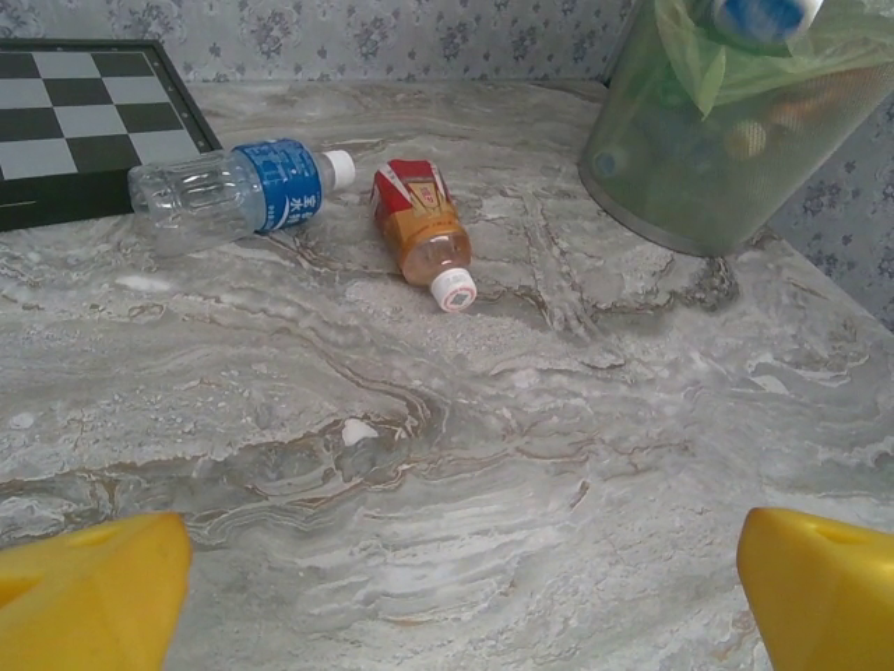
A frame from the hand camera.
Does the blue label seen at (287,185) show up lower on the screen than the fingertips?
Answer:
No
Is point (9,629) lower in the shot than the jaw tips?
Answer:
Yes
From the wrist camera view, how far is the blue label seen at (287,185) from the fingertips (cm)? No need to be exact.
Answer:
35 centimetres
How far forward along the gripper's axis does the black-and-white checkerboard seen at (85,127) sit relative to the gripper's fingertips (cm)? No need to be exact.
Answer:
35 centimetres
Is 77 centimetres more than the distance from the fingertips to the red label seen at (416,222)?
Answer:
Yes
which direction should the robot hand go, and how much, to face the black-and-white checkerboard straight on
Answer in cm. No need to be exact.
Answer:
27 centimetres to the left, 4 centimetres up
